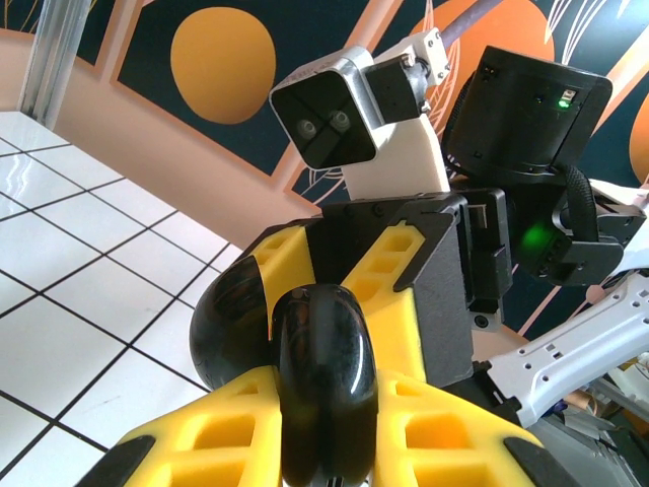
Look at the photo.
pixel (427,161) distance from lens: 6.7in
pixel (206,159) minus pixel (121,306) depth: 10.7in
pixel (355,287) distance from viewpoint: 4.9in
lens-to-pixel (532,248) distance: 9.6in
pixel (517,122) / pixel (355,287) distance: 5.2in
pixel (517,122) range from camera: 7.7in
distance from camera to pixel (48,27): 24.8in
pixel (48,27) to pixel (532,248) straight line: 30.2in
